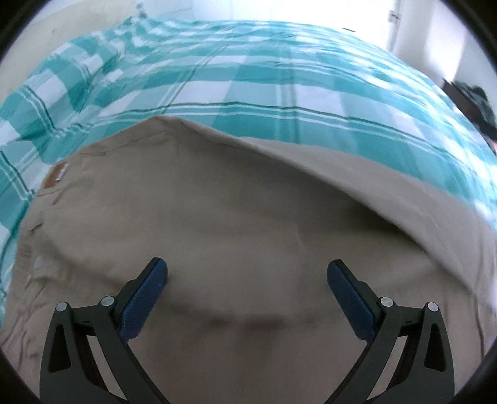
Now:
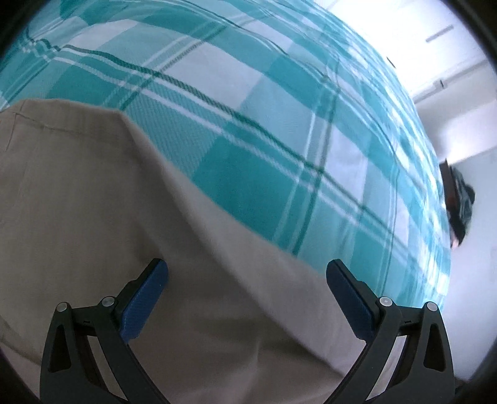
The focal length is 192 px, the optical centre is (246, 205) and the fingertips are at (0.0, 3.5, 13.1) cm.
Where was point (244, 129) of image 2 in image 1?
[230, 107]
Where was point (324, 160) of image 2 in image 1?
[295, 102]
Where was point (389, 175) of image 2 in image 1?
[367, 95]
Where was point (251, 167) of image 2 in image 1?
[243, 120]
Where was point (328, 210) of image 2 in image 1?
[314, 125]
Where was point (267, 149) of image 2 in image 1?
[249, 109]
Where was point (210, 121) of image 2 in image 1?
[209, 112]
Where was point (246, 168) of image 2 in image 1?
[240, 122]
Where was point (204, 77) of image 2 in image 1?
[196, 96]
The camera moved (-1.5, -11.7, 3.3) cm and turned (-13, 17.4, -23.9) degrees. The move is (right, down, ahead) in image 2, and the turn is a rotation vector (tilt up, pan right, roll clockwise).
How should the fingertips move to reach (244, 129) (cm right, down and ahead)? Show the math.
Match in image 1: (230, 107)
Lens distortion: too large to triangulate
Estimated depth ~ 14.6 cm
Right of the camera ~ -0.2 cm
Down from the camera ~ -6.1 cm
From the fingertips = (right, down, depth) - fingertips = (-0.2, -6.1, 14.6) - (0.0, 3.5, 13.1) = (-0.2, -9.6, 1.5) cm
Between the fingers? no
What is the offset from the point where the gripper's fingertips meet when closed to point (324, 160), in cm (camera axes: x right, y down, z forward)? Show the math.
Match in image 1: (295, 102)
Lens distortion: too large to triangulate
Estimated depth ~ 17.9 cm
Right of the camera ~ 7.8 cm
Down from the camera ~ -4.5 cm
From the fingertips = (right, down, depth) - fingertips = (7.8, -4.5, 17.9) - (0.0, 3.5, 13.1) = (7.8, -8.0, 4.8) cm
Between the fingers? no
